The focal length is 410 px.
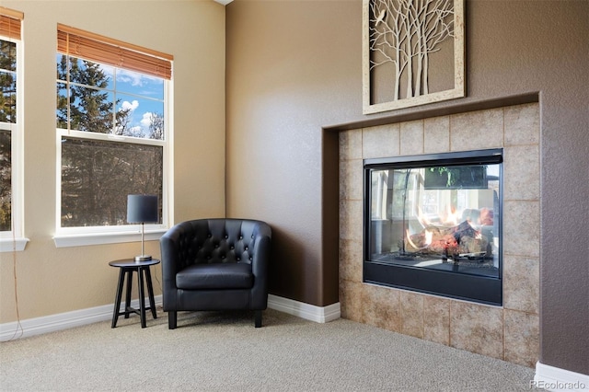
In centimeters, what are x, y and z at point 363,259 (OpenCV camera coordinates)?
(59, 54, 350)

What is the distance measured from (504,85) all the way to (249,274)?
7.31ft

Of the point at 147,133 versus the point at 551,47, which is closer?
the point at 551,47

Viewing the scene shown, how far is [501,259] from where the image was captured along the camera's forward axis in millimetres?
2746

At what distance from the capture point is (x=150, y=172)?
156 inches

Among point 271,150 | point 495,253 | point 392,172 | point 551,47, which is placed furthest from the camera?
point 271,150

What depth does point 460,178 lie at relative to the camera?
2.96 m

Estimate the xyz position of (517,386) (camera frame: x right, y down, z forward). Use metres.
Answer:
(1.26, 1.07, 2.34)

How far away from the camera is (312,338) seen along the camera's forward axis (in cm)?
310

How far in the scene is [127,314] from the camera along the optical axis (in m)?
3.54

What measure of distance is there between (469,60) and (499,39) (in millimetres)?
198

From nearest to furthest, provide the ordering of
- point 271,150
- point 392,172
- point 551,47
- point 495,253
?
point 551,47
point 495,253
point 392,172
point 271,150

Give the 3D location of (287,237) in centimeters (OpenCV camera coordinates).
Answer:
(-6, 39, 382)

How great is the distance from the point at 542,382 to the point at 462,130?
1.63m

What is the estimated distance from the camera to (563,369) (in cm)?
229

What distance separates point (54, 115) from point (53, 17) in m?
0.77

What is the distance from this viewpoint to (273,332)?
10.6ft

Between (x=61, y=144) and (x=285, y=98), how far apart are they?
1948 millimetres

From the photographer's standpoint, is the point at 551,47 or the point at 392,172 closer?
the point at 551,47

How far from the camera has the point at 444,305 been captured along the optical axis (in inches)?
118

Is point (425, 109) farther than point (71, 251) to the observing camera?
No

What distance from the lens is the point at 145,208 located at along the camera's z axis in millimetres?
3434

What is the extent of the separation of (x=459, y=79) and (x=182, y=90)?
262 centimetres
